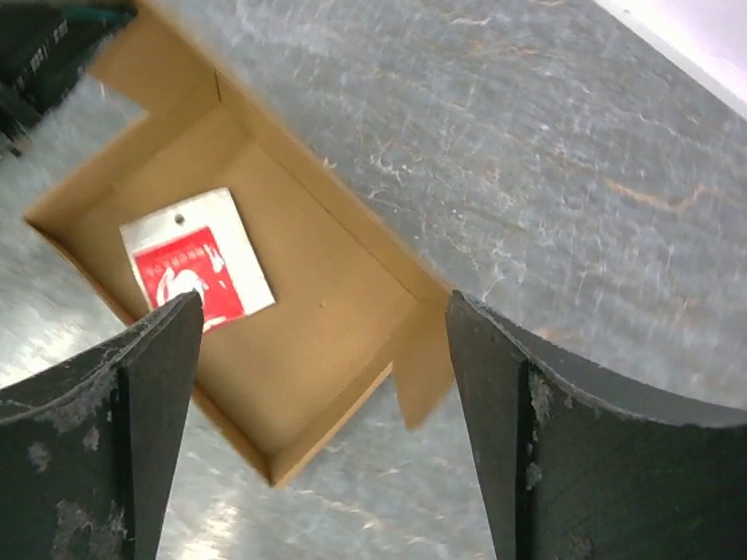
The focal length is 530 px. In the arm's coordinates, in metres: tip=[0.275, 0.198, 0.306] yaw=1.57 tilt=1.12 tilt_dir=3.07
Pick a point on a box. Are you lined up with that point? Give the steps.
Box: pixel (286, 372)
Going straight down, the gripper lands at: (272, 344)
Offset right in the image: about 0.011 m
Offset up in the image: about -0.023 m
Image right, in the arm's axes = (cos(yaw), sin(yaw)) = (cos(1.57), sin(1.57)) = (0.001, 1.000)
Image up, in the arm's axes = (-sin(yaw), cos(yaw)) = (-1.000, 0.001)
Move = offset right * image right + offset up * image up = 0.011 * (0.001, 1.000) + (-0.023) * (-1.000, 0.001) = (0.023, 0.011) m
Goal = tip + move = (0.275, 0.198) + (0.023, 0.011) = (0.298, 0.209) m
Distance to move = sqrt(0.023^2 + 0.011^2) = 0.025 m
Lined up (within 0.02 m)? 0.025 >= 0.02, so no
